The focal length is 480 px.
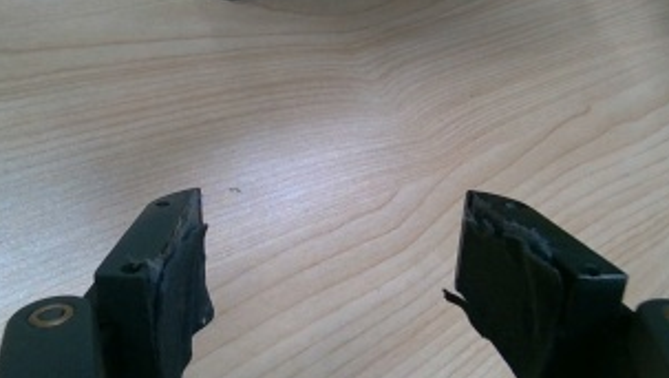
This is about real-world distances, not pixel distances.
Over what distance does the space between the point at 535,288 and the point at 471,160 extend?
5.97 inches

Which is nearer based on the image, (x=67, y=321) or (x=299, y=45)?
(x=67, y=321)

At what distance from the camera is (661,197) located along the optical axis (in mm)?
294

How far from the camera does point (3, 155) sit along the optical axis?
0.428ft

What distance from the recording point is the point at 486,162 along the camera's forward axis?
9.11 inches

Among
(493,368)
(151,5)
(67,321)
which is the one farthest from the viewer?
(493,368)

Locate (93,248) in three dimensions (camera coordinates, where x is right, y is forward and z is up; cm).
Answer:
(-7.1, 13.4, -1.7)

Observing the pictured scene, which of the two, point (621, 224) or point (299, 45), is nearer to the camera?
point (299, 45)

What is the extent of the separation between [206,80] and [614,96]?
0.252 meters

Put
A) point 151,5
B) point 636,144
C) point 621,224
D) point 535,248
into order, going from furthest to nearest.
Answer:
point 636,144 → point 621,224 → point 151,5 → point 535,248

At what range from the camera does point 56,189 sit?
135 millimetres

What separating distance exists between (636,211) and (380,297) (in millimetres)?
180

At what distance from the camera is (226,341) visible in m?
0.144

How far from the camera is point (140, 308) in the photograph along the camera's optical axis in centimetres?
6.6

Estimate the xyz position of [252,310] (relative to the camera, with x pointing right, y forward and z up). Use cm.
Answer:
(-2.7, 15.2, -4.0)

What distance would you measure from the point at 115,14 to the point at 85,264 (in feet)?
0.290

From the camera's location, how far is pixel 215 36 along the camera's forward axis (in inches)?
7.11

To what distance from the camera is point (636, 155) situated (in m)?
0.297

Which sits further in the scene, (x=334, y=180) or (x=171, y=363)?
(x=334, y=180)

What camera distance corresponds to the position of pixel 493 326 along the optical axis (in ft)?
0.304

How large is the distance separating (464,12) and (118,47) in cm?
17.9

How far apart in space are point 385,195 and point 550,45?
16.4 cm

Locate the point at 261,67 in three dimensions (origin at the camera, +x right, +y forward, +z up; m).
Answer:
(-0.029, 0.186, 0.047)
